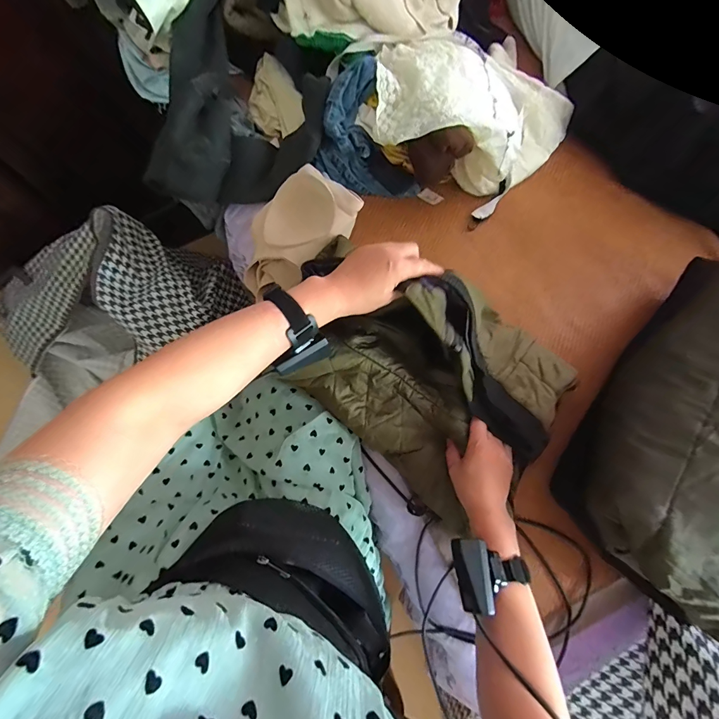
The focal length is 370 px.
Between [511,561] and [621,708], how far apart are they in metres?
0.366

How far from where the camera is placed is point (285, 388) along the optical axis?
22.38 inches

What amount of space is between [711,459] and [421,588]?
1.266 feet

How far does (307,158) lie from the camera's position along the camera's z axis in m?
0.647

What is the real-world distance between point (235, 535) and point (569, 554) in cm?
47.1

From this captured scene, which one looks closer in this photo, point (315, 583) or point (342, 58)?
point (315, 583)

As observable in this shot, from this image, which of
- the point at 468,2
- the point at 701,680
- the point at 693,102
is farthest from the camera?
the point at 468,2

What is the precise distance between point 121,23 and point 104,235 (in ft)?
1.335

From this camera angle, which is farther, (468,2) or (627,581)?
(468,2)

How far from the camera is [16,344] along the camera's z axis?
0.976 metres

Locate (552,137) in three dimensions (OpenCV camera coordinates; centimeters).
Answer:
(36.9, -42.3, 70.0)

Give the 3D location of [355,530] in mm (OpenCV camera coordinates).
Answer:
(-6, 245, 527)

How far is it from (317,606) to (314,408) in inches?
9.80

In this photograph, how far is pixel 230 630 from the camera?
0.249 metres

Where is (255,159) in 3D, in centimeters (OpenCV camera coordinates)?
(-20.3, -38.9, 71.4)

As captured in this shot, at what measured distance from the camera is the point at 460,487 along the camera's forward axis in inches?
18.19

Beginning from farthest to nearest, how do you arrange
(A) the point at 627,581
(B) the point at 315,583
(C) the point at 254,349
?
(A) the point at 627,581, (B) the point at 315,583, (C) the point at 254,349

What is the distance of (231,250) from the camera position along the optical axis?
31.01 inches

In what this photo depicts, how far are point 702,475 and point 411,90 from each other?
63.5 cm

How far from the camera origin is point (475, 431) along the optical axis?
19.03 inches

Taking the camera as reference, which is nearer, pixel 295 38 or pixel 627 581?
pixel 627 581

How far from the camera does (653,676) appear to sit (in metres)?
0.462

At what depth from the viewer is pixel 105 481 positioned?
0.842 ft
